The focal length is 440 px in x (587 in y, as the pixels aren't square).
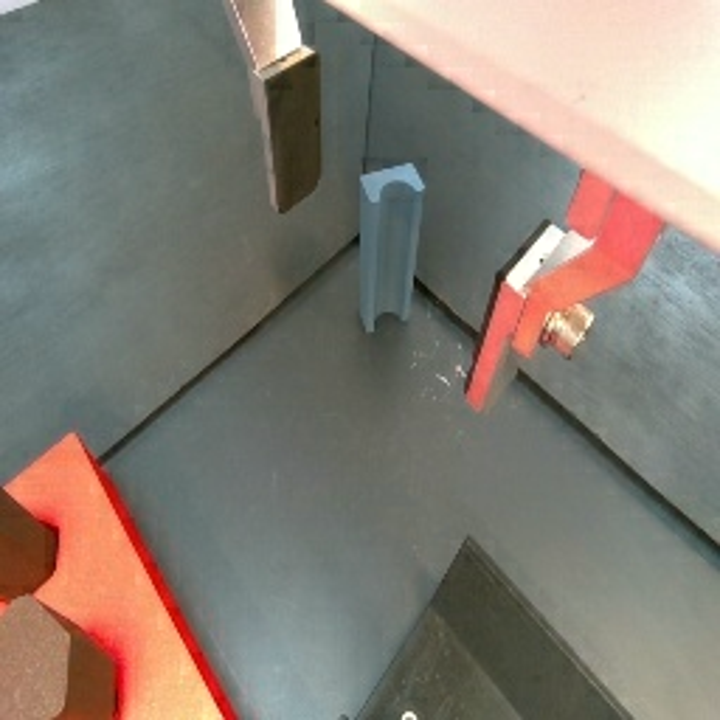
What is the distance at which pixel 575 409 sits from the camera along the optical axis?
1.033ft

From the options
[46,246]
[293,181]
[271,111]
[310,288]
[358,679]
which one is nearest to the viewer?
[271,111]

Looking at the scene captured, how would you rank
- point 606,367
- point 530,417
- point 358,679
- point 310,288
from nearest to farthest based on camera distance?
point 358,679 → point 606,367 → point 530,417 → point 310,288

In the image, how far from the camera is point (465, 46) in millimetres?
72

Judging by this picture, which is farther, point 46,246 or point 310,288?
point 310,288

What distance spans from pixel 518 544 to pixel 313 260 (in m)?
0.233

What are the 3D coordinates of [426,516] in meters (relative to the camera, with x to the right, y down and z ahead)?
(0.050, 0.077, 0.293)

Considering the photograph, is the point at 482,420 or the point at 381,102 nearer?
the point at 482,420

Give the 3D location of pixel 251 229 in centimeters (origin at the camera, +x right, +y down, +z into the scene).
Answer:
(-8.0, -8.1, 35.4)

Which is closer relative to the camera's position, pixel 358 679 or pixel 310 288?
pixel 358 679

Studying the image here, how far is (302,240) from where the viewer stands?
377 millimetres

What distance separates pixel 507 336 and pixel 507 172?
26.5 cm

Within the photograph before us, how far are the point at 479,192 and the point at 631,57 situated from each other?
307 mm

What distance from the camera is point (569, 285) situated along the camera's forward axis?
9.8 cm

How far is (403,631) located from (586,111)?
247 mm

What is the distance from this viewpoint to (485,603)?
9.56 inches

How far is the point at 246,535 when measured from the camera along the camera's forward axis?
28.8cm

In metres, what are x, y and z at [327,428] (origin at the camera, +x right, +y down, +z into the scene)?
(-0.018, 0.036, 0.324)

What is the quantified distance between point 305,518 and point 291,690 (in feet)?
0.251

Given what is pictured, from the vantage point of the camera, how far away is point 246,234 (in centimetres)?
35.2

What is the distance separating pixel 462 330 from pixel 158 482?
0.248m

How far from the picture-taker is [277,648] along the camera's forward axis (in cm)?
25.7

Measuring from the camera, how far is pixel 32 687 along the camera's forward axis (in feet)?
0.524
